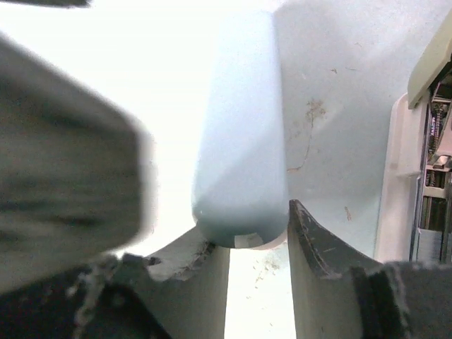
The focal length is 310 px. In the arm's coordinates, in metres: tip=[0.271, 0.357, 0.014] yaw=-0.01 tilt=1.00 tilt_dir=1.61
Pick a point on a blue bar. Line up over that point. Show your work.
Blue bar: at (241, 141)
Where the gripper would land: (259, 206)
Error right in the picture ≈ 0.000 m
Error up in the picture ≈ 0.020 m
Picture right, in the arm's axes = (cos(yaw), sin(yaw)) = (cos(-0.01), sin(-0.01)) = (1.000, -0.010)
Picture up, in the arm's axes = (-sin(yaw), cos(yaw)) = (0.010, 1.000)
Move = error right × picture right + error up × picture up = 0.000 × (1.000, -0.010) + 0.020 × (0.010, 1.000) = (0.000, 0.020) m
Goal = tip + move = (0.271, 0.357) + (0.000, 0.020) = (0.271, 0.377) m
Distance to move = √(0.000² + 0.020²) = 0.02000 m
Lined up before the move (within 0.02 m)? 0.02000 ≥ 0.02, so no
